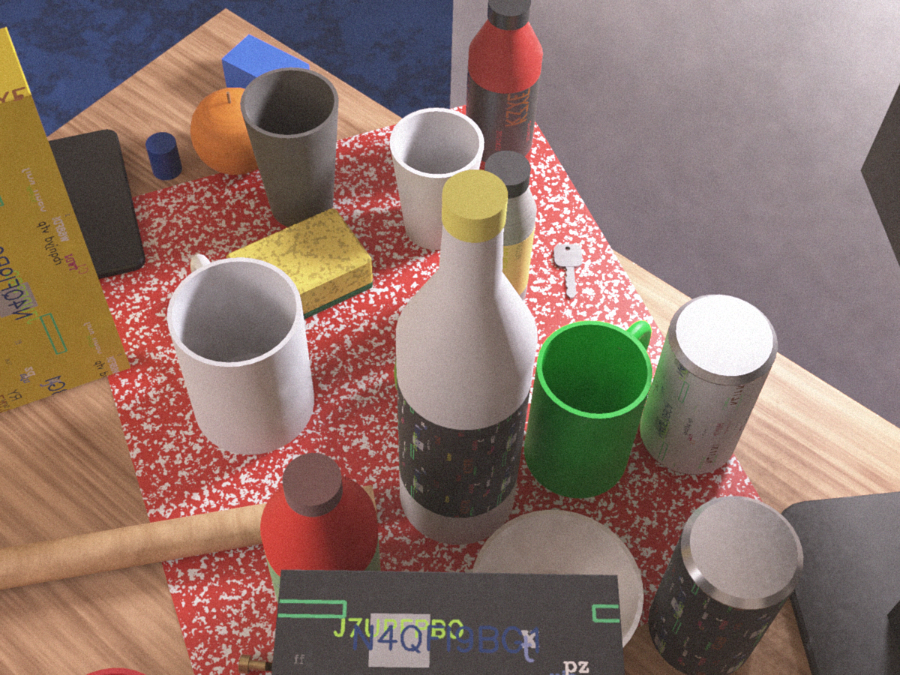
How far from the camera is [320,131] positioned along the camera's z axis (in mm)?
837

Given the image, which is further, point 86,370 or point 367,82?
point 367,82

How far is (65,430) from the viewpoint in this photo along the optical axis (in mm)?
826

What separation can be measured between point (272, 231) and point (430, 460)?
0.978ft

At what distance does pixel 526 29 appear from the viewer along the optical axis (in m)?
0.860

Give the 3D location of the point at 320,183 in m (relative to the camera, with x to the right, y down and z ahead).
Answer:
(-0.094, -0.112, 0.887)

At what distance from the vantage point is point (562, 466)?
0.775 metres

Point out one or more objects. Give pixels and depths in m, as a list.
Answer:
- key [568, 263]: 0.910 m
- cup [431, 153]: 0.901 m

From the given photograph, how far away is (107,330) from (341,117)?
0.289 m

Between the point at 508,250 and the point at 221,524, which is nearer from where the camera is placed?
the point at 221,524

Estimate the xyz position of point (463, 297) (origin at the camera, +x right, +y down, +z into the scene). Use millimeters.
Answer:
(6, -20, 597)

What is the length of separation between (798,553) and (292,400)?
32.8cm

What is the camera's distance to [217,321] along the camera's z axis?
815 mm

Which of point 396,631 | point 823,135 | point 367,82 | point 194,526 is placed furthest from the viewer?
point 367,82

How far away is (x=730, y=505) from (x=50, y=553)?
40.9 cm

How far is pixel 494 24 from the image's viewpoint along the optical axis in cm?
85.1

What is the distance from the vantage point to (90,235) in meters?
0.909

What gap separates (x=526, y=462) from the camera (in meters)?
0.817
